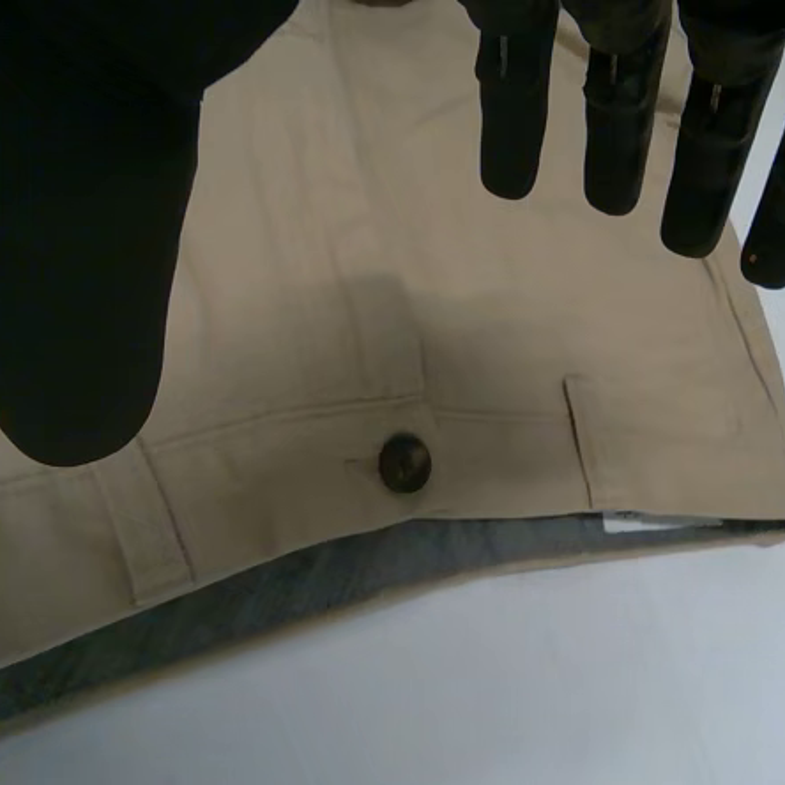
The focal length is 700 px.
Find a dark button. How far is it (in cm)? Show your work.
Position in the image: (403, 458)
Endpoints: (405, 434), (405, 492)
Apparent span = 492 - 434 = 58 px
Real span ~ 1.8 cm
Depth = focal length * real span / apparent span = 700 * 1.8 / 58 = 21.7 cm
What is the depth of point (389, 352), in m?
0.230
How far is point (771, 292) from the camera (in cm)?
42.8
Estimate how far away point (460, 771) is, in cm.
20.8
